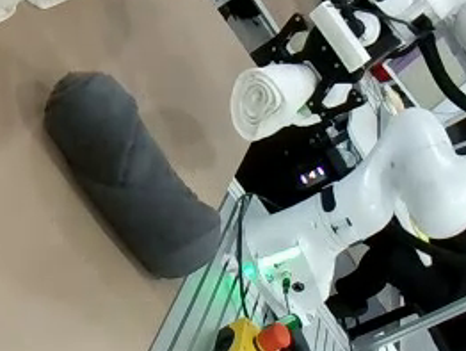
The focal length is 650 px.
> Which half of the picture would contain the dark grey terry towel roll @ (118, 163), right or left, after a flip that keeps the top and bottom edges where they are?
right
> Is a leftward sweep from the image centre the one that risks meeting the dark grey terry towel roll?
yes
